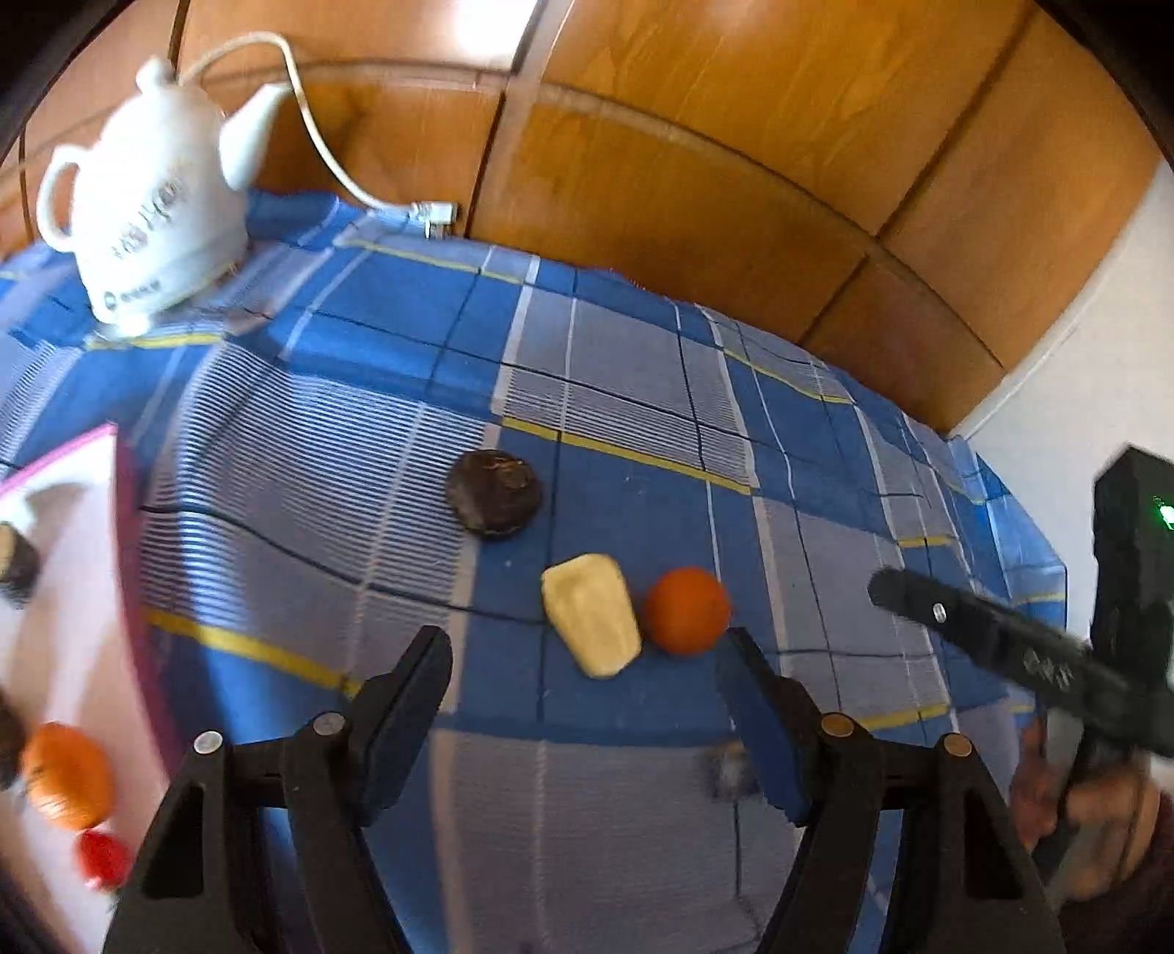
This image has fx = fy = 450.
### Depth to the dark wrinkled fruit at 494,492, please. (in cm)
About 19.0 centimeters

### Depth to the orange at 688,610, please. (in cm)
About 18.3 centimeters

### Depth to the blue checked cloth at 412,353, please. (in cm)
About 24.1 centimeters

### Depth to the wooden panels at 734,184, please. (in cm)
About 31.4 centimeters

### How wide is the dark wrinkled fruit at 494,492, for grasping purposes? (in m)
About 0.041 meters

